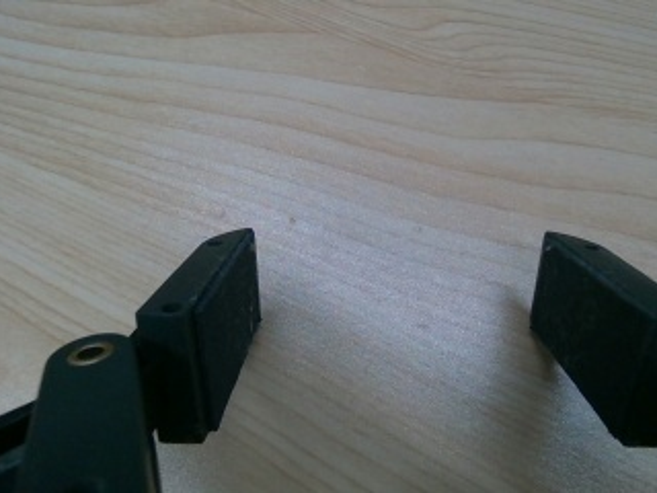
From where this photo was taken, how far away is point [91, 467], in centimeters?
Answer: Around 4.2 cm.
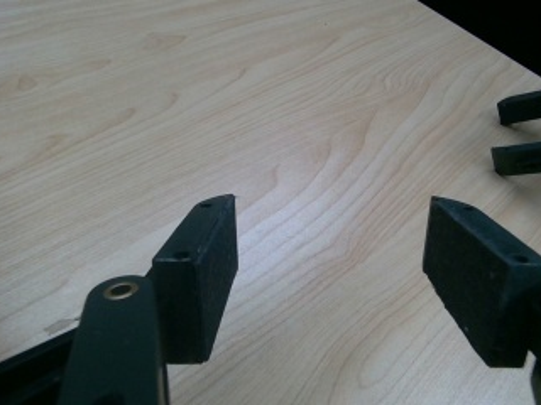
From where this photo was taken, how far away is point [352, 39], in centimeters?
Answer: Around 35.7 cm.
